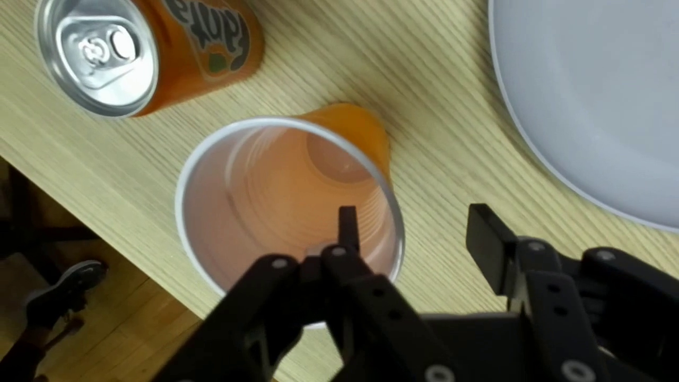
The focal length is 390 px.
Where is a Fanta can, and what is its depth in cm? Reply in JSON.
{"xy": [159, 59], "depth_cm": 15.0}
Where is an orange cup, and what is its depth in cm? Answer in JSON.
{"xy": [276, 185], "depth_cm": 21.2}
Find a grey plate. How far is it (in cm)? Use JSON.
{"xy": [594, 105], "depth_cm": 21.2}
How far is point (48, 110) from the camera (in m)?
0.29
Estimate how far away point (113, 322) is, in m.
1.50
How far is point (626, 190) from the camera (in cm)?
22.0
